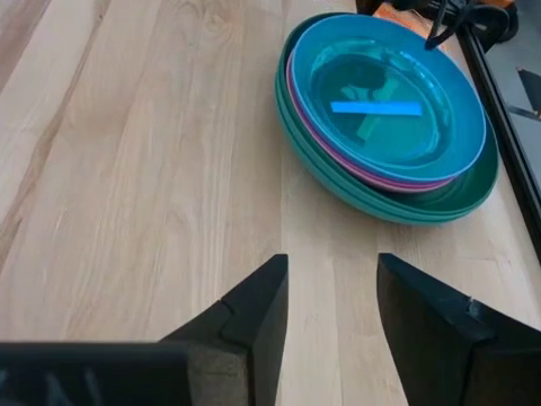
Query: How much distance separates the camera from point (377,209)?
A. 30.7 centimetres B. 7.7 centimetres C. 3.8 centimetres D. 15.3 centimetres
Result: A
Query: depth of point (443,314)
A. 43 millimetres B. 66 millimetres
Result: B
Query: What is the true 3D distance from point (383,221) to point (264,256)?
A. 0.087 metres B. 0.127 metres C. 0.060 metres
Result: B
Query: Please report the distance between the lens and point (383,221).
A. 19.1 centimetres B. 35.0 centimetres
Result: B
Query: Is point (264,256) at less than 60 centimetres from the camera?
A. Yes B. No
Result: A
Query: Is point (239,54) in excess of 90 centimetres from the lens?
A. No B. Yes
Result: A
